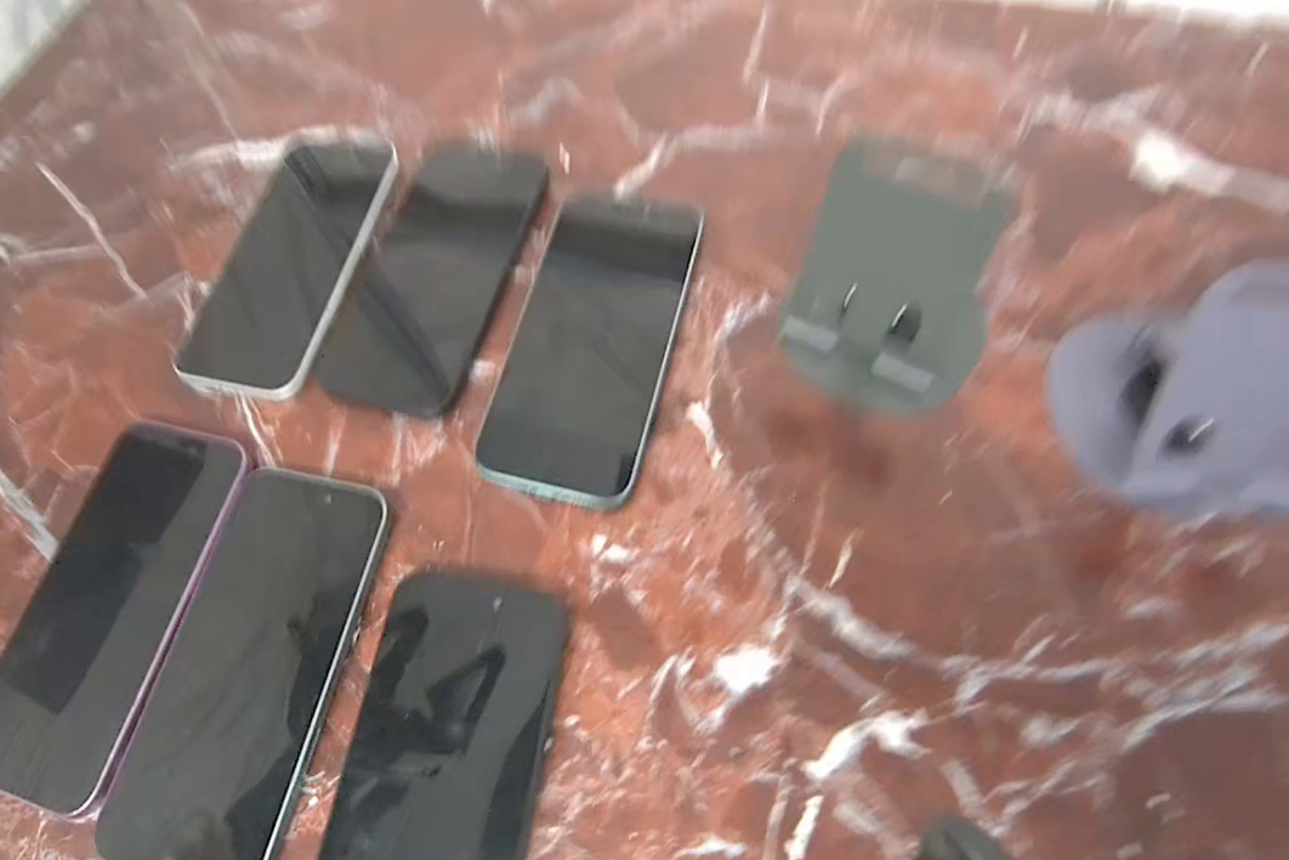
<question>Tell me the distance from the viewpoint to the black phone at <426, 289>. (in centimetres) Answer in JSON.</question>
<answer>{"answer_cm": 39.9}</answer>
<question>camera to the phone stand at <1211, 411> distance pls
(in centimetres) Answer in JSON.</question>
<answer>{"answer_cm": 26.5}</answer>
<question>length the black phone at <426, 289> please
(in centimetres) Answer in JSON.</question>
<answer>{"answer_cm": 14.5}</answer>
